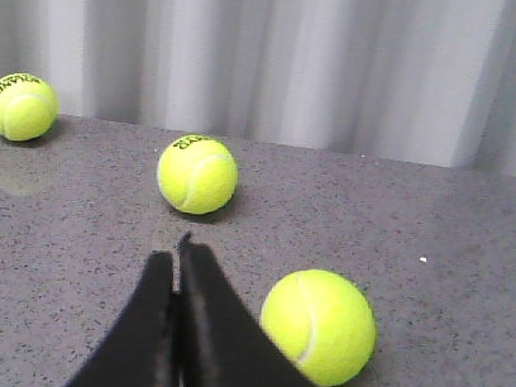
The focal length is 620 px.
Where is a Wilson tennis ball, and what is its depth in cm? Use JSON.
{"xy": [19, 101], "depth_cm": 58.9}
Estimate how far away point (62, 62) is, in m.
0.68
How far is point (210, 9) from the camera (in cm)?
62.9
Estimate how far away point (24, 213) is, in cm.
51.7
